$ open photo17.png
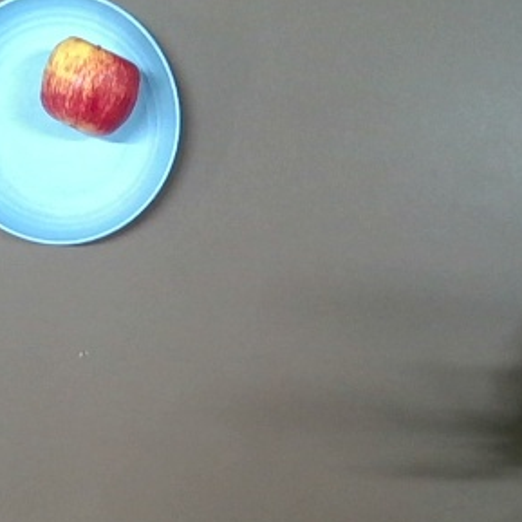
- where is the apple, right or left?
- left
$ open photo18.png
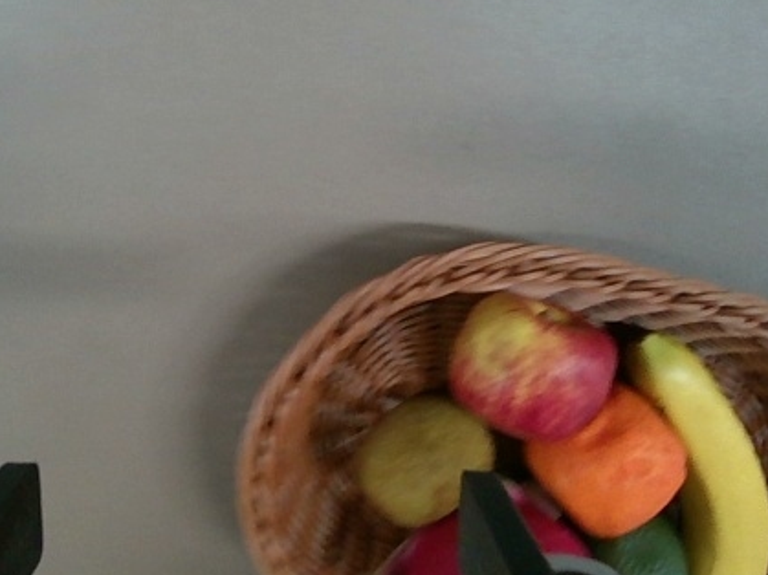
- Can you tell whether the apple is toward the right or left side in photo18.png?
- right
